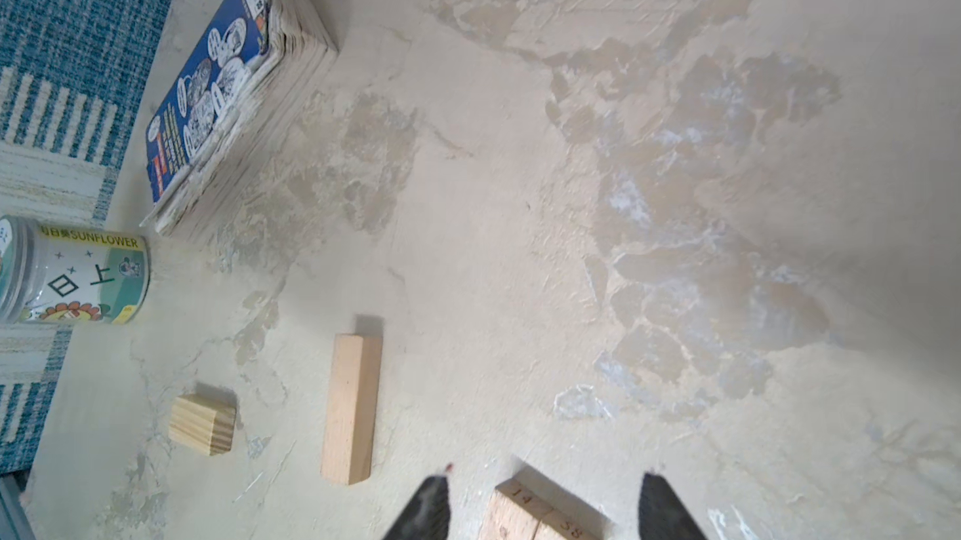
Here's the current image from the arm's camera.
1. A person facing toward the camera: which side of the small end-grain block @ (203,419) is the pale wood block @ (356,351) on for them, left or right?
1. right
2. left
2
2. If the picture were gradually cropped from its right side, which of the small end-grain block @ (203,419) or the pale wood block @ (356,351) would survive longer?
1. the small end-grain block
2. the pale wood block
1
